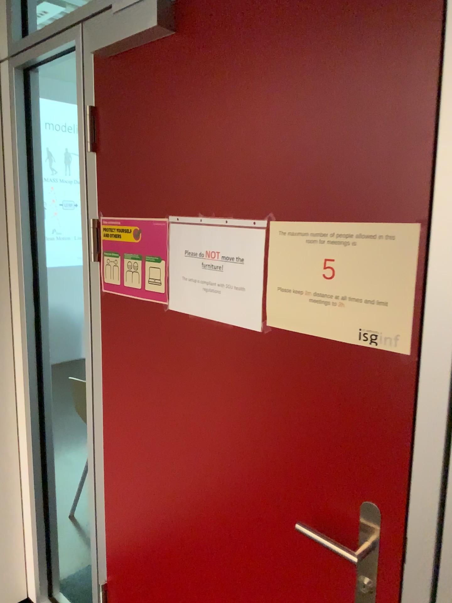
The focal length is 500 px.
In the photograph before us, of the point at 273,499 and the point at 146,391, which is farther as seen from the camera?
the point at 146,391

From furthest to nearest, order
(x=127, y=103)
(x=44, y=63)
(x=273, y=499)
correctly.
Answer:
1. (x=44, y=63)
2. (x=127, y=103)
3. (x=273, y=499)

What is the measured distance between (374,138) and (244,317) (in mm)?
432

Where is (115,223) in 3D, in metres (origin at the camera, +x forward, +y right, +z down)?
(1.34, -0.29, -0.19)

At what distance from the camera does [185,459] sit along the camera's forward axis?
1240mm

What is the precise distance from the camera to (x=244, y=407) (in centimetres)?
108

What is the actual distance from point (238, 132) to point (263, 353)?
455 mm

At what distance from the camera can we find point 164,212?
120 centimetres

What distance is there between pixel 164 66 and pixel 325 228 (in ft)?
1.89

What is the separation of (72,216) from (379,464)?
1474mm

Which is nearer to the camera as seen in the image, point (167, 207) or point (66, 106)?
point (167, 207)

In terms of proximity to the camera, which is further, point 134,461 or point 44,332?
point 44,332

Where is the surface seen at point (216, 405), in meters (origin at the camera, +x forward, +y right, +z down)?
(1.14, -0.02, 0.25)

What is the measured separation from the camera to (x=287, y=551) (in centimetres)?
103

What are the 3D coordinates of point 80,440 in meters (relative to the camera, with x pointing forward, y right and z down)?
(2.18, -0.63, 0.63)

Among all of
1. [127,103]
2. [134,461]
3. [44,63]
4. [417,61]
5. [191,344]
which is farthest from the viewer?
[44,63]

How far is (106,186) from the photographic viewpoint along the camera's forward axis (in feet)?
4.50

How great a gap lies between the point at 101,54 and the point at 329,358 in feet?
3.29

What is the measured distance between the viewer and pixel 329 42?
2.80 ft

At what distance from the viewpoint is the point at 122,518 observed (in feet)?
4.85

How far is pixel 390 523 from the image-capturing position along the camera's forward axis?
86 cm

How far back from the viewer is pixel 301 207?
0.93m

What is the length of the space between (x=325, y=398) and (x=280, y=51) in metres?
0.65
